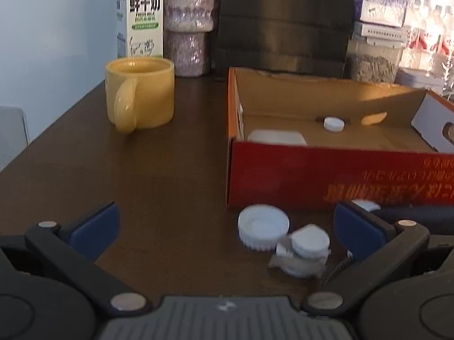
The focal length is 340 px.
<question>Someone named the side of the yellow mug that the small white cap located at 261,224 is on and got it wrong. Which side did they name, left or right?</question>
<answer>left</answer>
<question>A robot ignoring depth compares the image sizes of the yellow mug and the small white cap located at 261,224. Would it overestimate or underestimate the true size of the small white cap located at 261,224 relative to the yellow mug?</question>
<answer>overestimate</answer>
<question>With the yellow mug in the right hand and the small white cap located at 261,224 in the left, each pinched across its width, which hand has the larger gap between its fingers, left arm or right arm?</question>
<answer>right arm</answer>
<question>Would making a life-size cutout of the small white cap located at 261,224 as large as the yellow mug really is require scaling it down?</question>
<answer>no</answer>
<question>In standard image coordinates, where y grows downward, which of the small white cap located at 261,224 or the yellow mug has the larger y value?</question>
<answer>the small white cap</answer>
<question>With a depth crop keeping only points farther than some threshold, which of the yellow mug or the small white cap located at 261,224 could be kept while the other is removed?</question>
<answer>the yellow mug</answer>
